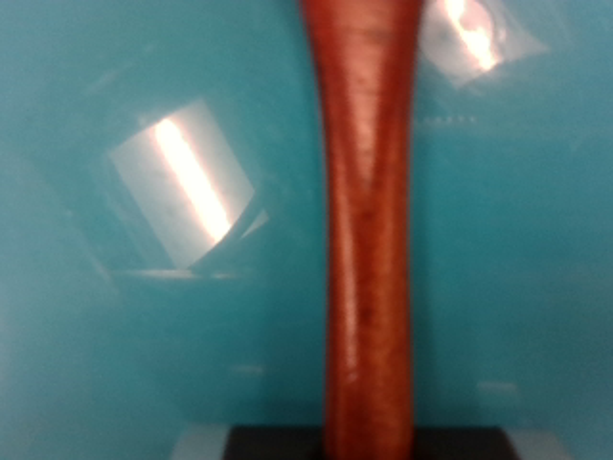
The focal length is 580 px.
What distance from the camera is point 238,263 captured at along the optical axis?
0.10m

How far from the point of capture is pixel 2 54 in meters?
0.10

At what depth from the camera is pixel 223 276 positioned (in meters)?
0.10

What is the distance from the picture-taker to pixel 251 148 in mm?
95
